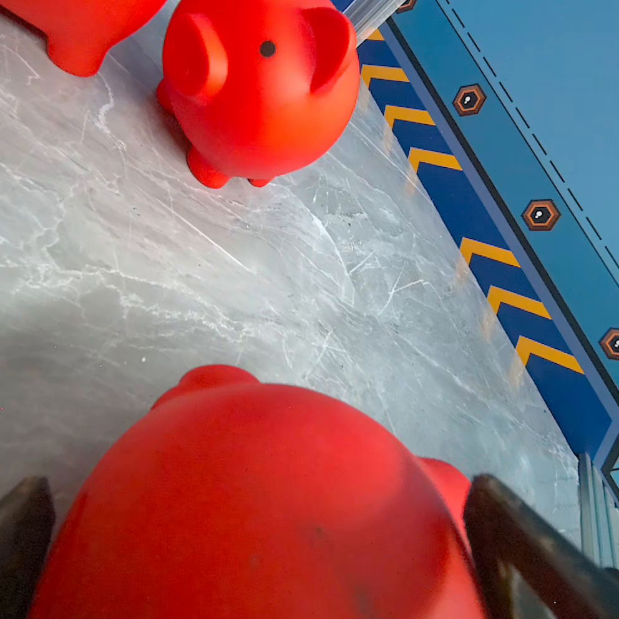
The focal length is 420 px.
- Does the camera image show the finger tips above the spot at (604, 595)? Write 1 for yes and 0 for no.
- 1
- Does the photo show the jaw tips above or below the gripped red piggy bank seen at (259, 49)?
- below
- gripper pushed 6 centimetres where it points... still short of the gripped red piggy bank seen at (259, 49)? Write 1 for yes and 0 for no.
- 1
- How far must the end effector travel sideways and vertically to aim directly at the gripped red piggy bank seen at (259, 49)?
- 0.1 centimetres to the left, 8.3 centimetres up
